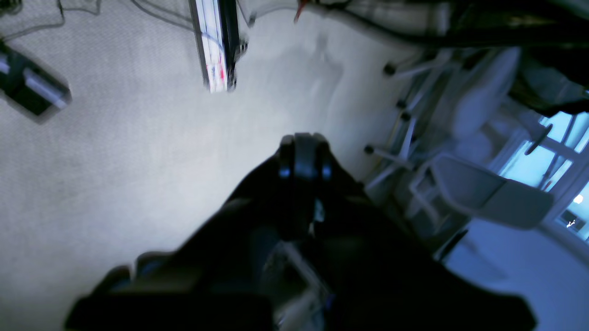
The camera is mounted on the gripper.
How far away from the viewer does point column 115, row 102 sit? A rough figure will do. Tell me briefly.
0.75 m from the camera.
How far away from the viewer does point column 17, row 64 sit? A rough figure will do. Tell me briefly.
0.58 m from the camera.
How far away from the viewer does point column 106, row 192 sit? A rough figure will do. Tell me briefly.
0.89 m from the camera.
